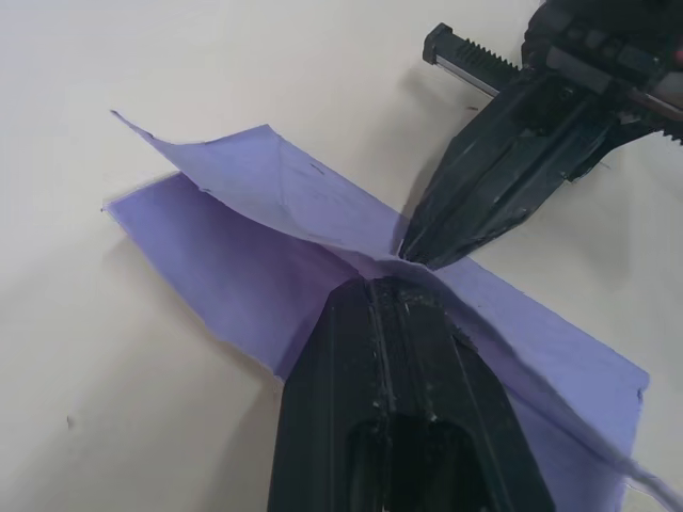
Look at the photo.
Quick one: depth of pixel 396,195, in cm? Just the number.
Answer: 13.5
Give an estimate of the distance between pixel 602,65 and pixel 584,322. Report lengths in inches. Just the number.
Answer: 2.9
